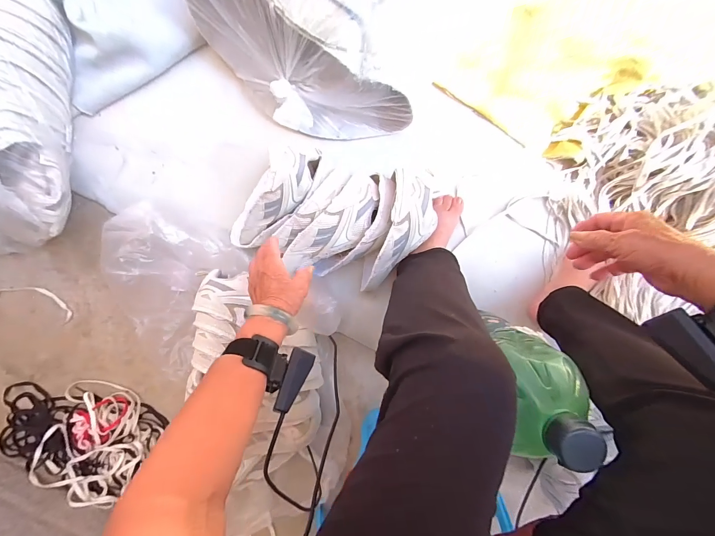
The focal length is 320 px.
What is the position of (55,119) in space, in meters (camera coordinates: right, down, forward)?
(-0.538, -0.264, 0.570)

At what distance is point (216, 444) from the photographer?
10.63 inches

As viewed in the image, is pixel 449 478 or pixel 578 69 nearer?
pixel 449 478

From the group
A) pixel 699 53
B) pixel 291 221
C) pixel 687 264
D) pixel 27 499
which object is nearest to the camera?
pixel 687 264

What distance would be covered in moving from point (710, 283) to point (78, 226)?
0.959m

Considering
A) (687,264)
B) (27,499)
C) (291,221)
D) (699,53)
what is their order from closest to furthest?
(687,264) < (291,221) < (27,499) < (699,53)

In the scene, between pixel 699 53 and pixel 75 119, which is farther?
pixel 699 53

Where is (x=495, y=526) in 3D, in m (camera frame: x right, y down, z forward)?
(0.227, 0.428, 0.533)

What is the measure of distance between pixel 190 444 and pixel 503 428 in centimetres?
26.1

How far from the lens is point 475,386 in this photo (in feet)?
0.923

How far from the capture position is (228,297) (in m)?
0.541

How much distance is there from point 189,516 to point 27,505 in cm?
68.7

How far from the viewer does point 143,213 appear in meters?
0.554

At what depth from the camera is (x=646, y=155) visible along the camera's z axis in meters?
0.576

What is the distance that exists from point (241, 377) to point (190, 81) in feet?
1.982

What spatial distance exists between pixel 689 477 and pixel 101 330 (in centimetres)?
94.3

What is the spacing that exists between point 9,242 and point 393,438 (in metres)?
0.778

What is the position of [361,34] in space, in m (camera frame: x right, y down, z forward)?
(0.006, -0.333, 0.460)

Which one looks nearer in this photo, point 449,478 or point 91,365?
point 449,478

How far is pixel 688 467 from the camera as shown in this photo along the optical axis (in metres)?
0.327

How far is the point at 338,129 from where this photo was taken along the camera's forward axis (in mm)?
621

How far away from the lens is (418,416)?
30.3 centimetres

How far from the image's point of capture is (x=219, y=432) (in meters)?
0.276
